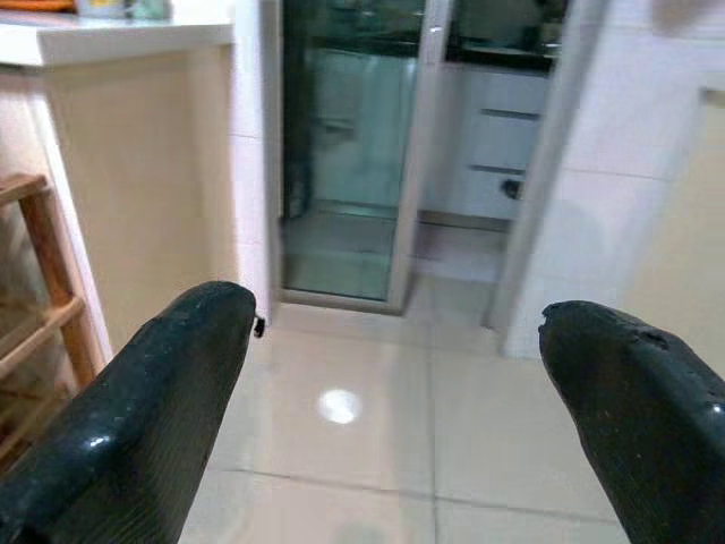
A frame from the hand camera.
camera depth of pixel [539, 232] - 43.5 in.
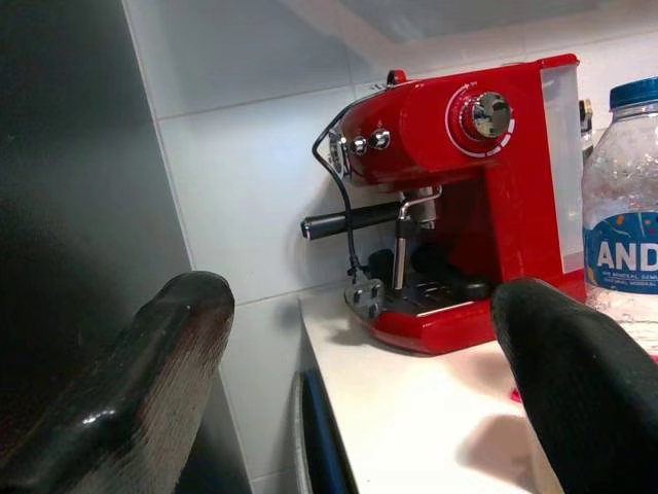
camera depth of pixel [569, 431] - 2.8 in.
